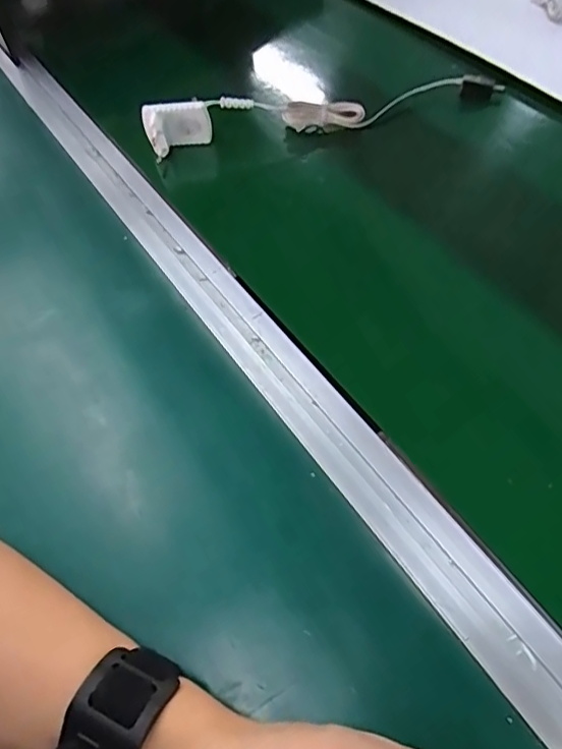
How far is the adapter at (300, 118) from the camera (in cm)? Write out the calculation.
Edges: (142, 127), (503, 91)
Physical size ≈ 34.6 cm
Size in pixels = √((503 - 142)² + (127 - 91)²) = 363 px
Focal length ≈ 570 px
Distance = focal length × physical size / size in pixels = 570 × 34.6 / 363 = 54.3 cm
